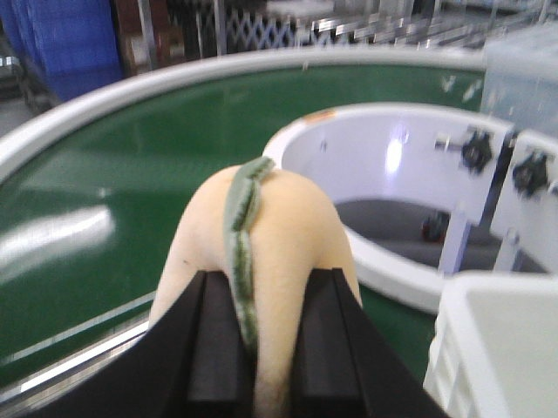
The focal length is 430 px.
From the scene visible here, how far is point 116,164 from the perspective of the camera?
35.25 inches

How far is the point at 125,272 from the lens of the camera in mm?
616

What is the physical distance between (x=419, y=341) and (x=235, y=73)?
3.564 feet

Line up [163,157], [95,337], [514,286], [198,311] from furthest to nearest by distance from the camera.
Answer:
1. [163,157]
2. [95,337]
3. [514,286]
4. [198,311]

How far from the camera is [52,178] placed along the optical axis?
0.848 meters

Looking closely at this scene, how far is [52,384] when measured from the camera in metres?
0.471

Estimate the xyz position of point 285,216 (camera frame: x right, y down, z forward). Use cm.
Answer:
(0.5, 0.7, 11.4)

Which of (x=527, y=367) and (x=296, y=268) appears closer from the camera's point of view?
(x=296, y=268)

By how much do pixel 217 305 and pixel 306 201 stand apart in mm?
39

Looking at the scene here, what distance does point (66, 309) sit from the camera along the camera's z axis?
55.8 cm

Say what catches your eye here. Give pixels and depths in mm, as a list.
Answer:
- green belt (105,174): 858 mm
- cream plush (291,232): 112 mm

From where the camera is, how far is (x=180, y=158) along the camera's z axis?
920mm

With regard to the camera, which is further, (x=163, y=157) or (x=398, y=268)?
(x=163, y=157)

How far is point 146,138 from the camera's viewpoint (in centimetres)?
100.6

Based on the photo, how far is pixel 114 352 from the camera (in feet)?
1.663

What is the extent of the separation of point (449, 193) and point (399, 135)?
0.184m

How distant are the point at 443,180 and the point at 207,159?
1.831 ft

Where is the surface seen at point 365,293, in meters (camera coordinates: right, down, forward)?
(0.130, 0.137, 0.569)
